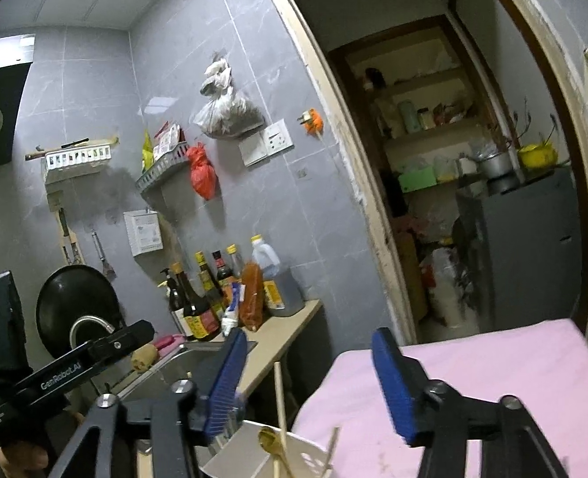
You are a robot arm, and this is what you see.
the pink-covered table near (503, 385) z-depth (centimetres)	24.4
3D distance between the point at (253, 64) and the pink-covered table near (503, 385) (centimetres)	96.9
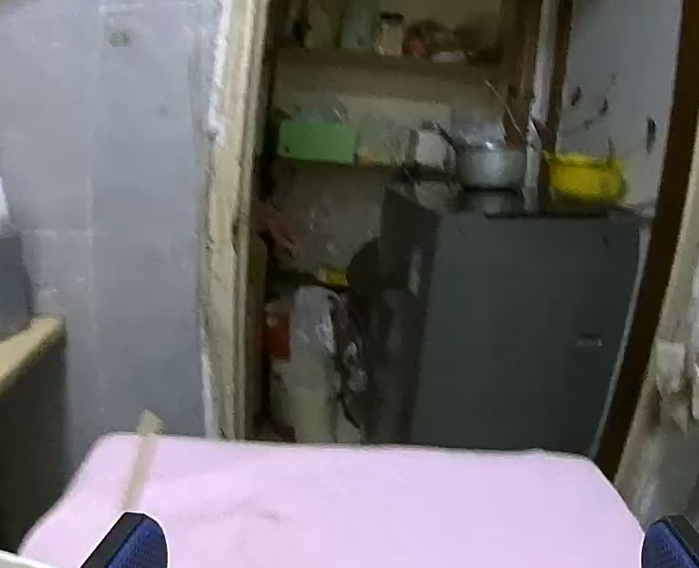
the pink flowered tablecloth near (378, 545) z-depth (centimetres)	37.3
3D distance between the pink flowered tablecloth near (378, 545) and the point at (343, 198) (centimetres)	169.1
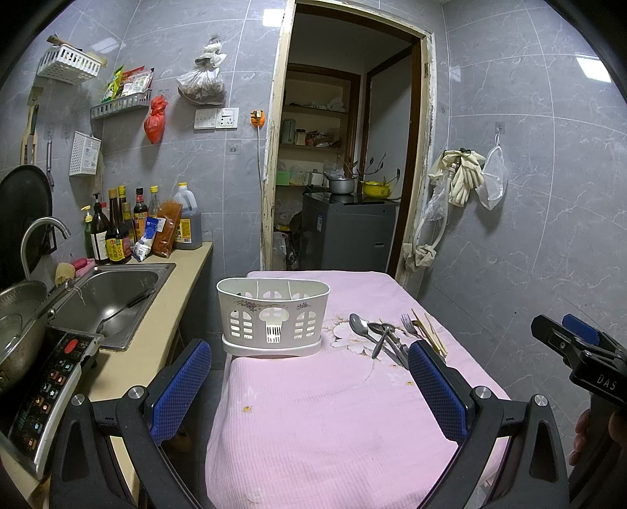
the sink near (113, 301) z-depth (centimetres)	63.3
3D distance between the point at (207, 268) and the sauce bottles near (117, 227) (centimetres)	43.4
